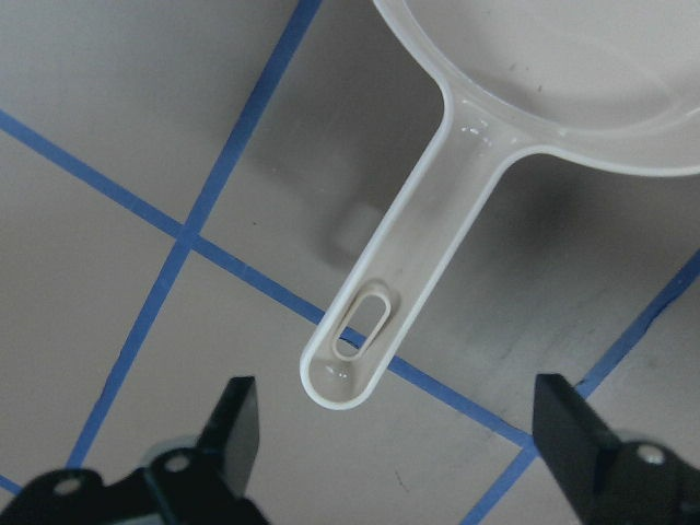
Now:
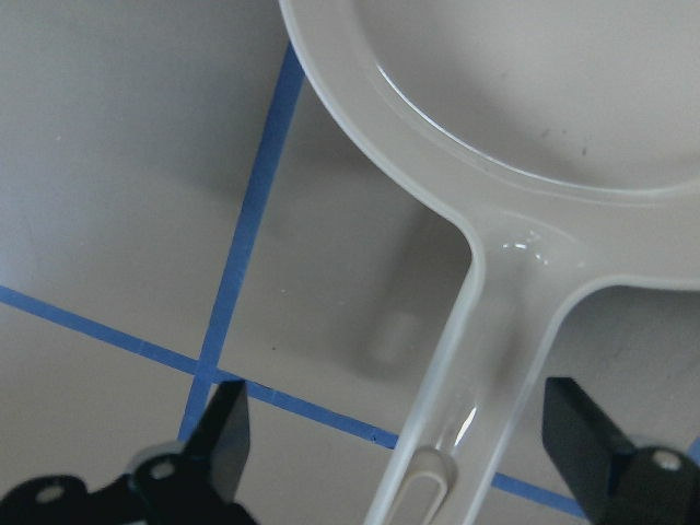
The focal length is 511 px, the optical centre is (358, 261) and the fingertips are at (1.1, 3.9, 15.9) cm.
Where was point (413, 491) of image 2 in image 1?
[364, 309]
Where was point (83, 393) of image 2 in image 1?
[69, 243]
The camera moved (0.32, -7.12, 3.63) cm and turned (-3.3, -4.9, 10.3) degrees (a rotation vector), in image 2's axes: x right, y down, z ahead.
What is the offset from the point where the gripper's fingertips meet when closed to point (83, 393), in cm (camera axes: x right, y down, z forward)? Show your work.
In image 1: (69, 243)
Lens distortion: small
Without the rotation = (69, 243) rotated by (3.3, 4.9, -10.3) degrees = (123, 261)
Parallax in y = 261 − 393 = -132 px
Pixels from centre = 261 − 261 = 0 px
Depth = (focal length × move down − pixels from centre × move ahead) ÷ parallax = (511 × (-7.12) − 0 × 3.63) ÷ (-132) = (-3638.32 − 0) ÷ (-132) = -3638.32 ÷ (-132) = 27.6 cm
Right of the camera = (x − centre x) × depth ÷ focal length = (83 − 358) × 27.6 ÷ 511 = -14.9 cm
Down from the camera = (y − centre y) × depth ÷ focal length = (393 − 261) × 27.6 ÷ 511 = 7.1 cm
From the fingertips = (right, down, depth) − fingertips = (-14.9, 7.1, 27.6) − (1.1, 3.9, 15.9) = (-16.0, 3.2, 11.7) cm
If I closed now, would that point be between the fingertips? no
